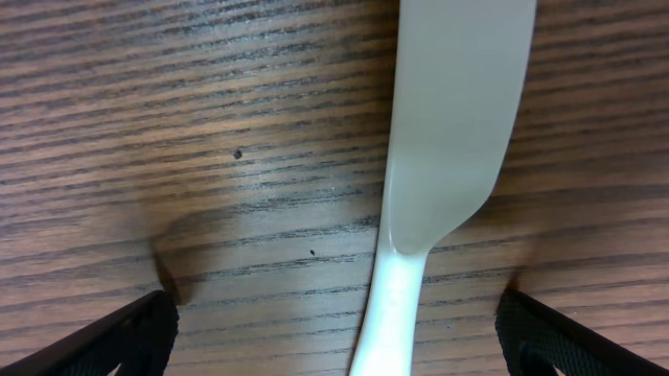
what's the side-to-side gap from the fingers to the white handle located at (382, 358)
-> 16mm right.
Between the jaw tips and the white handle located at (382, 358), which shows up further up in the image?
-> The jaw tips.
